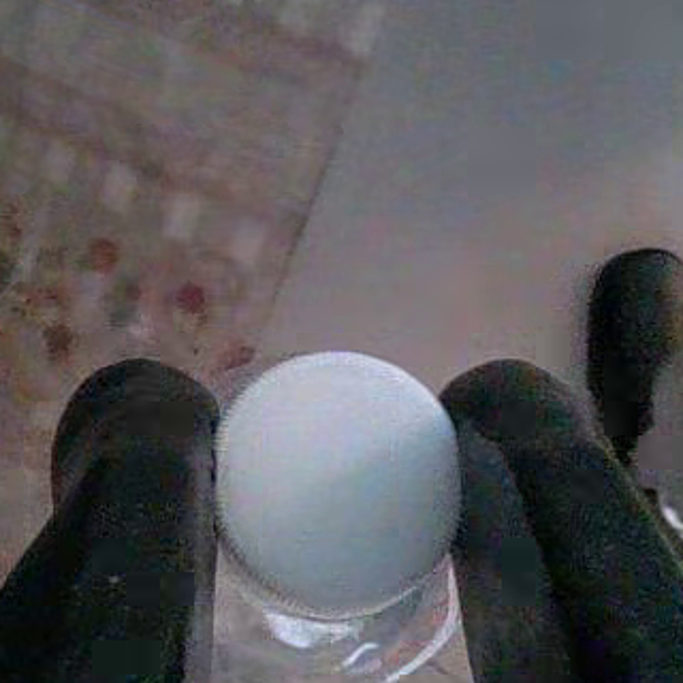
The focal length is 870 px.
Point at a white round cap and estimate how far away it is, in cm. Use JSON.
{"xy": [336, 451], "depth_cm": 9.0}
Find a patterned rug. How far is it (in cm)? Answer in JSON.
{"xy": [88, 69], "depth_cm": 64.7}
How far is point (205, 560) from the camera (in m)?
0.074
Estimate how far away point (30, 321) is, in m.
0.685
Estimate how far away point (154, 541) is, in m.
0.066
